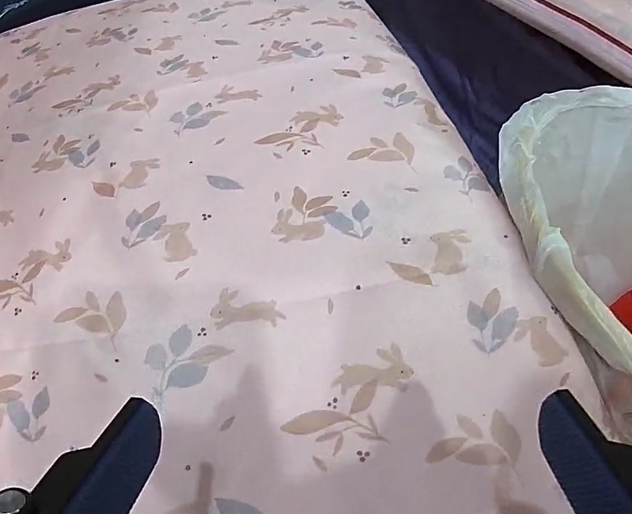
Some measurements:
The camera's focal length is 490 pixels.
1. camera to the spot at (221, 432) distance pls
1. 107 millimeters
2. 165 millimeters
2. 165 millimeters
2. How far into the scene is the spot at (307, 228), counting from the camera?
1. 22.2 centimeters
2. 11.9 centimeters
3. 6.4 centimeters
1. 22.2 centimeters
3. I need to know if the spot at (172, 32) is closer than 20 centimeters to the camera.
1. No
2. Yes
1. No
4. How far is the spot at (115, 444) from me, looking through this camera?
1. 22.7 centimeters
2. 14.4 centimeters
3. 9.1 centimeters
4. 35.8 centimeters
3. 9.1 centimeters
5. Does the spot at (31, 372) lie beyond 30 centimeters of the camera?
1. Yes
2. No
2. No
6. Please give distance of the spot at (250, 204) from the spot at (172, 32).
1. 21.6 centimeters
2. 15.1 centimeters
1. 21.6 centimeters
